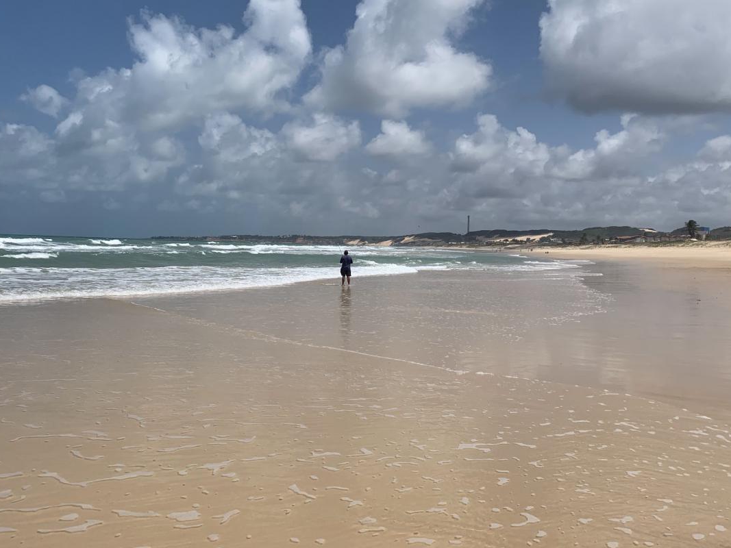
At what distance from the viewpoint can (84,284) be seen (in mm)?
19954

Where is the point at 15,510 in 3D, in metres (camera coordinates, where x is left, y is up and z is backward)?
(2.29, -1.55, -3.36)

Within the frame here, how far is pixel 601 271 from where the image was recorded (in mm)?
36587

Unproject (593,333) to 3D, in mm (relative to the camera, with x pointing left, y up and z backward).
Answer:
(-4571, -1208, -10849)

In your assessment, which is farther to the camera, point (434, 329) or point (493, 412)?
point (434, 329)

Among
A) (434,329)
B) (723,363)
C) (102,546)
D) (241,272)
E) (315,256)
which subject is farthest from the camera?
(315,256)

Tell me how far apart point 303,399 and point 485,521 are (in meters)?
3.02

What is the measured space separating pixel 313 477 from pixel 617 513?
2.10 metres

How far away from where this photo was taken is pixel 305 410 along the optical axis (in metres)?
5.60

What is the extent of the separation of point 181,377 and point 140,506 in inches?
139

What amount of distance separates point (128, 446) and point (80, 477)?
0.62 meters

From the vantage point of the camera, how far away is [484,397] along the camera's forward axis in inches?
246

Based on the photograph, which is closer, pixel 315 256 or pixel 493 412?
pixel 493 412

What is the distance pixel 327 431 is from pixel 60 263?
3452cm

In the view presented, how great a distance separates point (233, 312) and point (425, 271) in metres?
22.7

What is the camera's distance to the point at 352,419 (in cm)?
534

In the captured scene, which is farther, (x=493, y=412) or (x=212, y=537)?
(x=493, y=412)

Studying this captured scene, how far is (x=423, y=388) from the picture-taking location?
21.7ft

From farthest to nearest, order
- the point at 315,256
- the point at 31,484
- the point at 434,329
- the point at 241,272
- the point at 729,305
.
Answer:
the point at 315,256 → the point at 241,272 → the point at 729,305 → the point at 434,329 → the point at 31,484

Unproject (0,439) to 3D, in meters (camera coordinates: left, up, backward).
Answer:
(3.26, -1.48, -4.57)

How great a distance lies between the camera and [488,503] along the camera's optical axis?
364 centimetres

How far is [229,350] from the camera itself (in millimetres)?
8744

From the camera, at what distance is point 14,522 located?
3.22 meters
